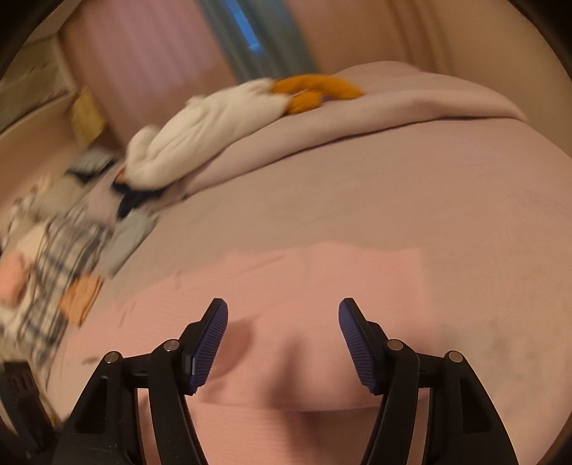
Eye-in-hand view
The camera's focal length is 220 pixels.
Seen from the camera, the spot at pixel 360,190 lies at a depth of 269 mm.
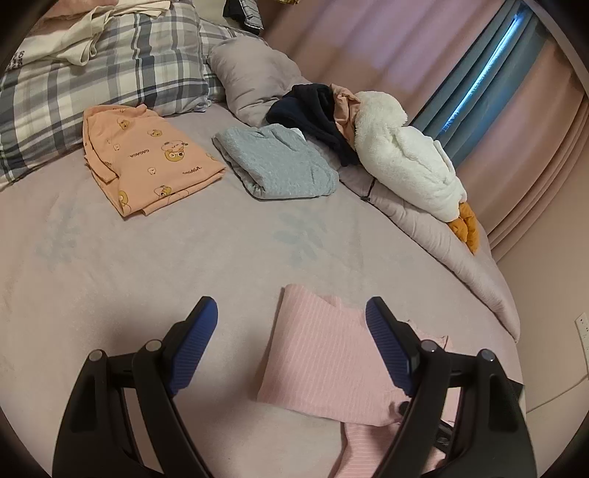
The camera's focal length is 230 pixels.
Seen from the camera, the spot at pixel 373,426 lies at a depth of 165 mm.
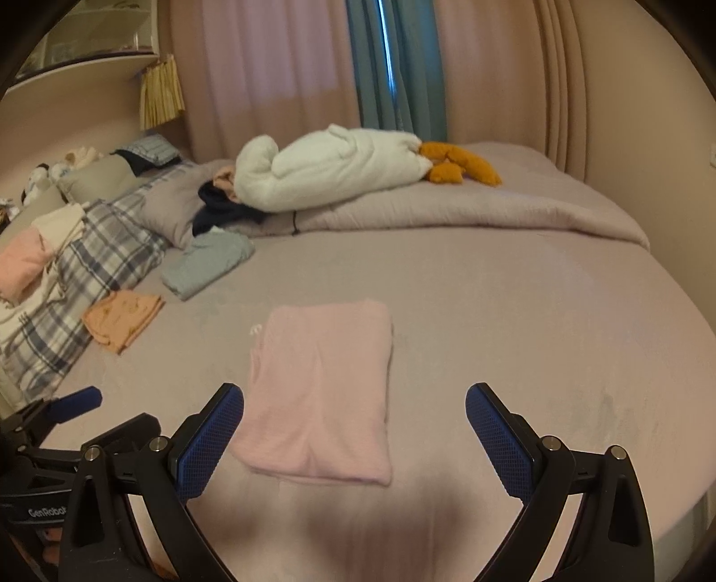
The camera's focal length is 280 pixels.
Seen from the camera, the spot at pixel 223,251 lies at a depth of 597 mm.
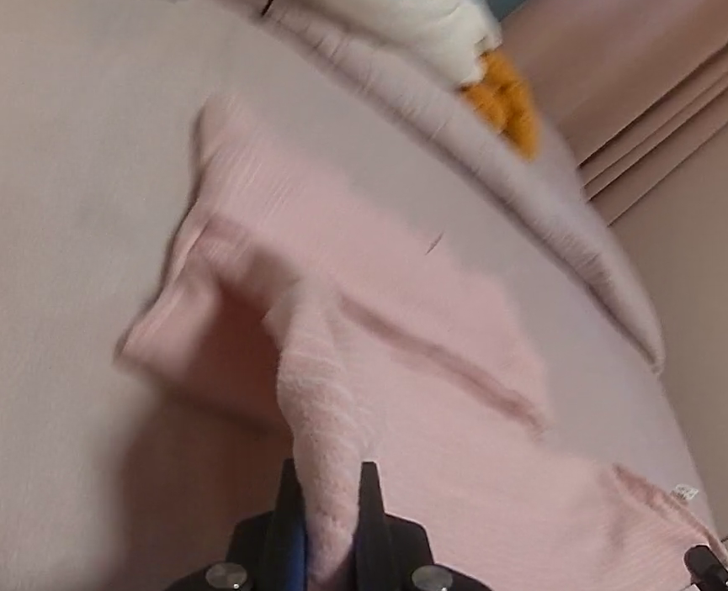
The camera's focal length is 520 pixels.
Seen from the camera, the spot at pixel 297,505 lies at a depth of 96 mm.
